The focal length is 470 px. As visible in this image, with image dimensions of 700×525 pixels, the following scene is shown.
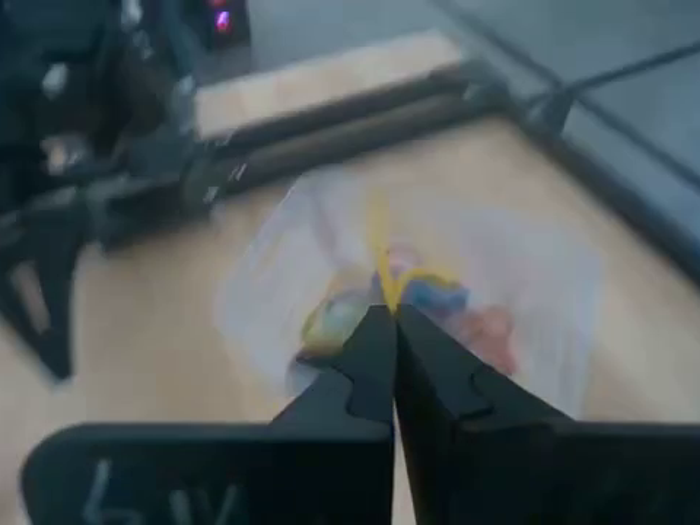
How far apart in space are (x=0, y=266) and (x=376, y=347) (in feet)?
0.630

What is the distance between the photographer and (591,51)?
216.4cm

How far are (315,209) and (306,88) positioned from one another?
18.6 centimetres

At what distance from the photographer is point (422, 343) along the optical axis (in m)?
0.087

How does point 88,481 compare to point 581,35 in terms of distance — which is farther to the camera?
point 581,35

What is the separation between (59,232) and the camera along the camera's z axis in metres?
0.204

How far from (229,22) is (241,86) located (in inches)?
72.12

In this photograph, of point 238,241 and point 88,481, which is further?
point 238,241

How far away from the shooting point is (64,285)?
20.9 cm

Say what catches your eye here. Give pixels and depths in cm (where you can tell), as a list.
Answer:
- yellow rubber band [381, 261]
- bin [489, 292]: 35.8 cm

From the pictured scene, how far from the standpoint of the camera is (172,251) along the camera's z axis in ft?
1.277

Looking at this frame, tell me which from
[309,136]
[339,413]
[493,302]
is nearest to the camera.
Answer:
[339,413]

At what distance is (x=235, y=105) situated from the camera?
512 millimetres

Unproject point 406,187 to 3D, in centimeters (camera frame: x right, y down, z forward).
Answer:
(5.1, -6.9, 43.2)

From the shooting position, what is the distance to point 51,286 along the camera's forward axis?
0.673 feet

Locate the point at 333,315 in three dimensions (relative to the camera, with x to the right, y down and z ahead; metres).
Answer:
(-0.012, 0.039, 0.346)

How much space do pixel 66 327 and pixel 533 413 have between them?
0.689 ft

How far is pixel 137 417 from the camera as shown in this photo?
301mm
